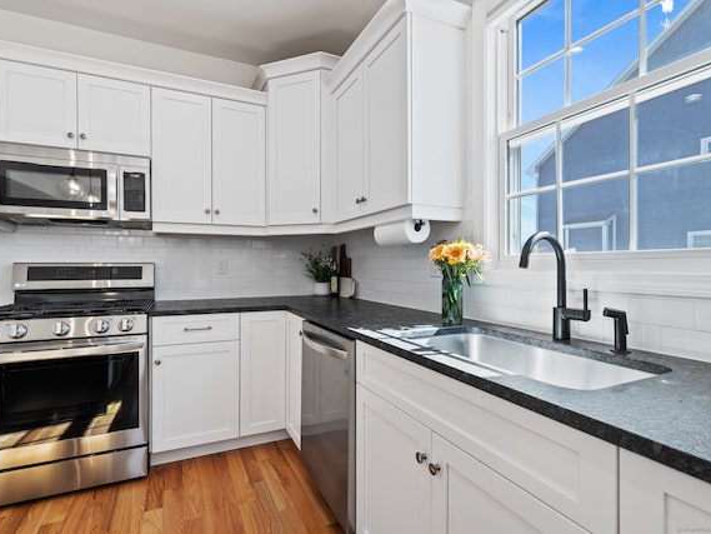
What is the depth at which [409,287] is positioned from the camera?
2.42 meters

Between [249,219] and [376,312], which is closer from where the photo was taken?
[376,312]

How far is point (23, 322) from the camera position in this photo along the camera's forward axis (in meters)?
1.93

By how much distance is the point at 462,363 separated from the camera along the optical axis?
3.64ft

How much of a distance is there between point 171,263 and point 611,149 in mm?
2646

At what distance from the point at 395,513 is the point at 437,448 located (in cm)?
40

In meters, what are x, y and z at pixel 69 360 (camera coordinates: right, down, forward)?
(-1.48, 0.48, 2.02)

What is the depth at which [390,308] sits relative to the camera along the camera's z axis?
242 cm

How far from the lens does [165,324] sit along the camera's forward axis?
7.49 ft

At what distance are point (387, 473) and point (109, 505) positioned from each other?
1.51 m

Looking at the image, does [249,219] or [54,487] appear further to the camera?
[249,219]

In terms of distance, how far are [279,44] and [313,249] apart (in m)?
1.53

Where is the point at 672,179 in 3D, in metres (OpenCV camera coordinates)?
(1.01, -0.28, 1.31)

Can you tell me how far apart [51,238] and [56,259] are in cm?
14

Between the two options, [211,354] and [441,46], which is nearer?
[441,46]

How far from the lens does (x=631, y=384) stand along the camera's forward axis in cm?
91

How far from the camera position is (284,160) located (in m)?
2.76

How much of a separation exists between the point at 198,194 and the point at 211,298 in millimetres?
778

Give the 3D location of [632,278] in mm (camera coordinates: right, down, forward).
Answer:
(889, 36, 1322)

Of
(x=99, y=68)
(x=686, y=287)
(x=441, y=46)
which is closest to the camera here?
(x=686, y=287)

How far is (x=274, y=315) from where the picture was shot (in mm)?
2576

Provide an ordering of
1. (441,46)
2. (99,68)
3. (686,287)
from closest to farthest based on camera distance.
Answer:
1. (686,287)
2. (441,46)
3. (99,68)

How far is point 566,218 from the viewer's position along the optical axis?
5.45ft
